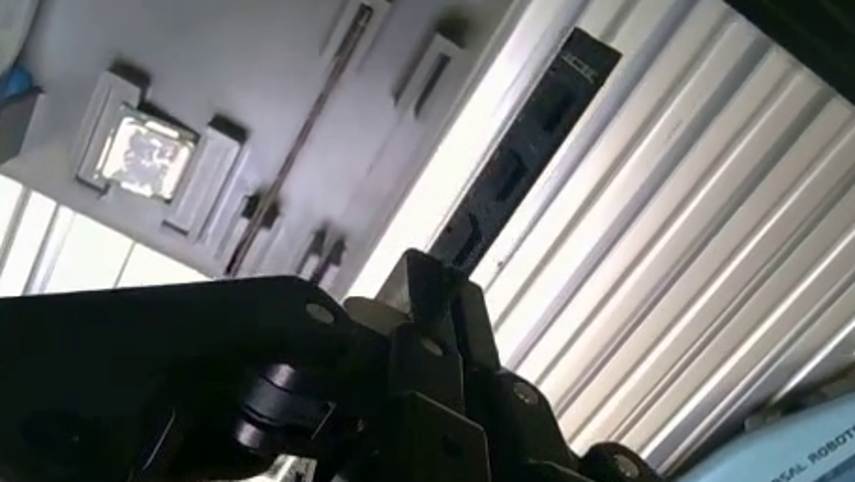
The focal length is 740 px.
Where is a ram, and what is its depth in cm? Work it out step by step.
Pixel: (531, 139)
Opposite edges: (449, 265), (598, 42)
Apparent size = sqrt((598 - 449)**2 + (265 - 42)**2) = 268 px
Actual size ~ 5.1 cm
Distance from the camera = focal length * actual size / apparent size = 740 * 5.1 / 268 = 14.1 cm
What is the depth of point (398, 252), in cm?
37.0
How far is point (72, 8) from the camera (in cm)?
30.8
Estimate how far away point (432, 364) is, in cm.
11.2
